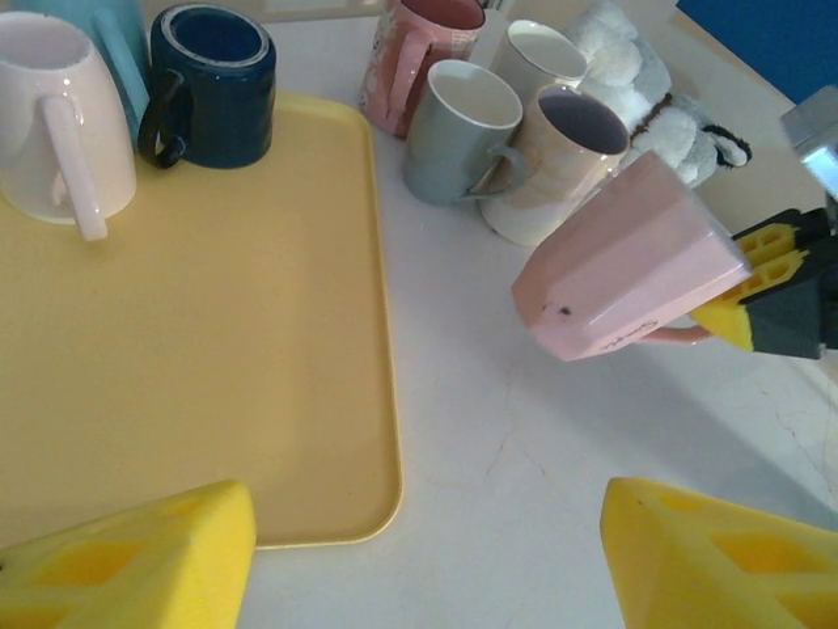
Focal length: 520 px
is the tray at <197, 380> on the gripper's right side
no
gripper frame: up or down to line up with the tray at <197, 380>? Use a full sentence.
To aim directly at the tray at <197, 380>, the end effector must shift, in its own frame, down.
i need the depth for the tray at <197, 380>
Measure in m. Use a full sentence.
The distance from the camera to the tray at <197, 380> is 0.311 m.
